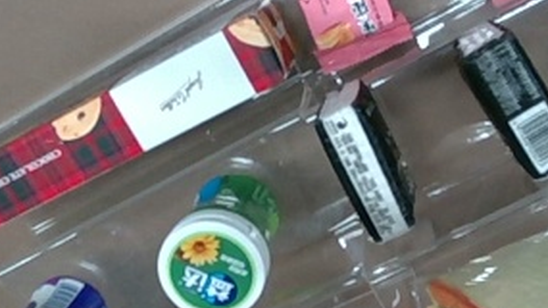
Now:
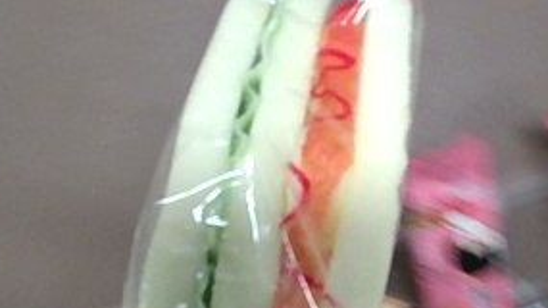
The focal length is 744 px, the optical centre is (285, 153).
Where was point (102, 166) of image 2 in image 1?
out of view
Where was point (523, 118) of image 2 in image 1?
out of view
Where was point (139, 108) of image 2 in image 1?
out of view
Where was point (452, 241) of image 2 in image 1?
out of view
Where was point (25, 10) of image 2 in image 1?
out of view
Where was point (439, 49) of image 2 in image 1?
out of view
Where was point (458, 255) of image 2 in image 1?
out of view
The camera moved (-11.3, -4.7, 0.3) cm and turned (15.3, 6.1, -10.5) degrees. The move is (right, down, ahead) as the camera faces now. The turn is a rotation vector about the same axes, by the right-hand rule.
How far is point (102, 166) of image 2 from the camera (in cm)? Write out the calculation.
Match in image 1: out of view, so can't triangulate
Estimated depth ≈ 50.8 cm
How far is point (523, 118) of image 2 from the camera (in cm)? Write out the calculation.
Match in image 1: out of view, so can't triangulate
Estimated depth ≈ 50.3 cm
